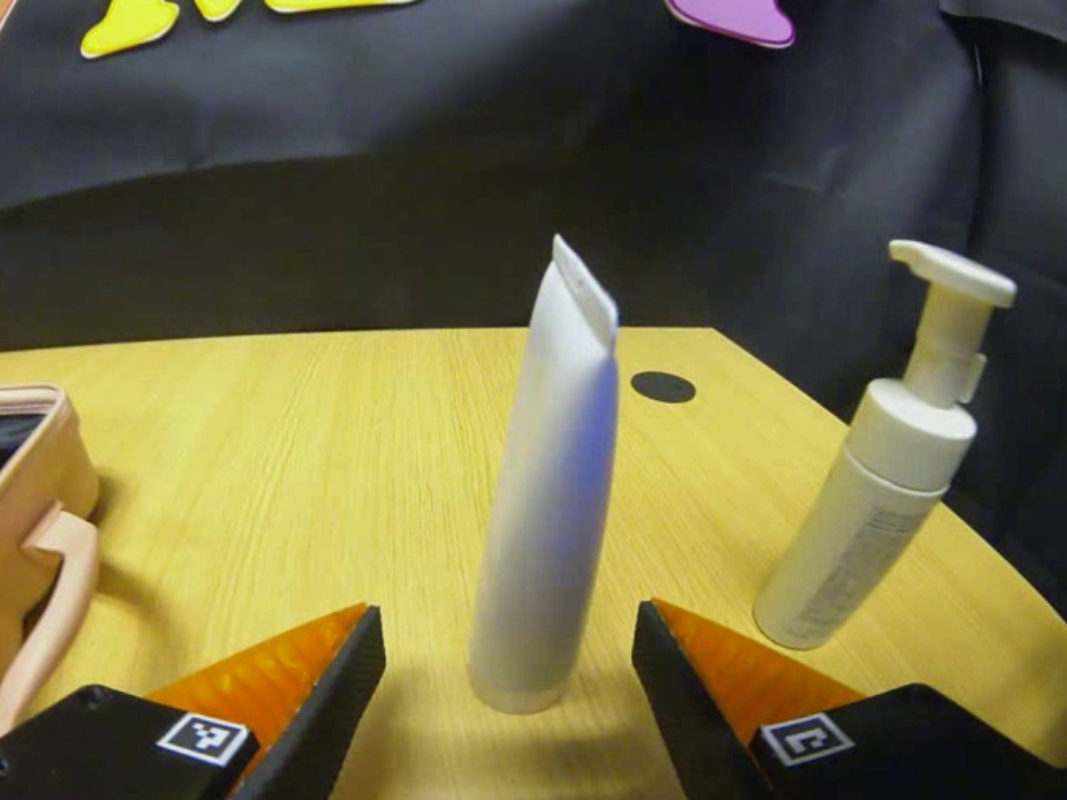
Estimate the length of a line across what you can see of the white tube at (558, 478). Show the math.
Physical span ≈ 2.3 cm
Edge pixels: (500, 468), (609, 487)
Span in the image = √((609 − 500)² + (487 − 468)²) = 111 px
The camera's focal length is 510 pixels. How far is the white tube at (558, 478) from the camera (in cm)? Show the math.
Distance from the camera = focal length × physical span ÷ span in the image = 510 × 2.3 ÷ 111 = 10.6 cm
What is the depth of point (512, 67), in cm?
32.9
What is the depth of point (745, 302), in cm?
49.4
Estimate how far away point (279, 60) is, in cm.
28.5
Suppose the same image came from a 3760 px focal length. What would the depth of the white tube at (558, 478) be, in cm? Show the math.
Distance from the camera = focal length × physical span ÷ span in the image = 3760 × 2.3 ÷ 111 = 77.9 cm
